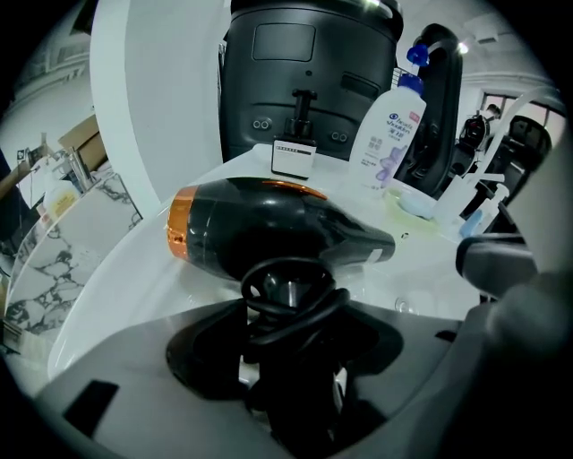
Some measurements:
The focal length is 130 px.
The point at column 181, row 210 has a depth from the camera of 8.6 centimeters.
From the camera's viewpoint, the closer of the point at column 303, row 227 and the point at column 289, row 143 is the point at column 303, row 227.
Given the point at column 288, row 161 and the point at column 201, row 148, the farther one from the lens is the point at column 201, row 148.
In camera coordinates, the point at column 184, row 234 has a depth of 8.3 centimeters.
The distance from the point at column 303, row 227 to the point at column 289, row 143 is 16.3 centimeters.
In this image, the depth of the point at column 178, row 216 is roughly 8.4 centimeters.
